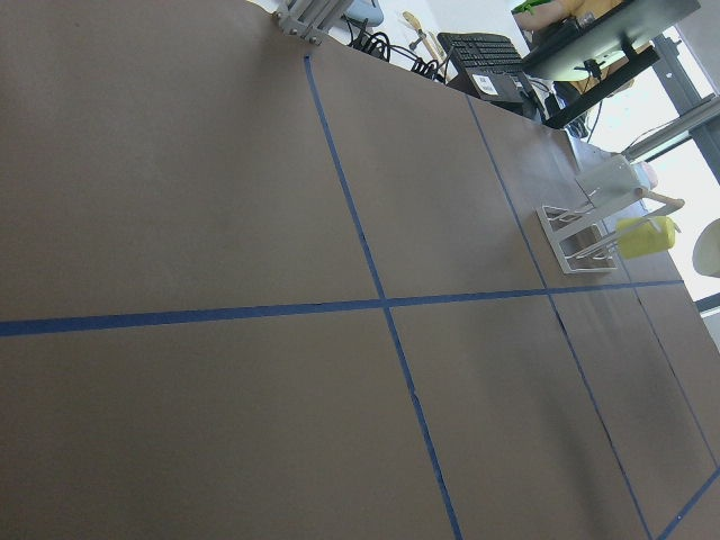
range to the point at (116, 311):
38.6 cm
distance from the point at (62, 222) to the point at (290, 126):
29.0 cm
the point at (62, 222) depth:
38.7 cm
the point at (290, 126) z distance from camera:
60.5 cm
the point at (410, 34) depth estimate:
116.6 cm
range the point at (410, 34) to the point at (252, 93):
70.8 cm
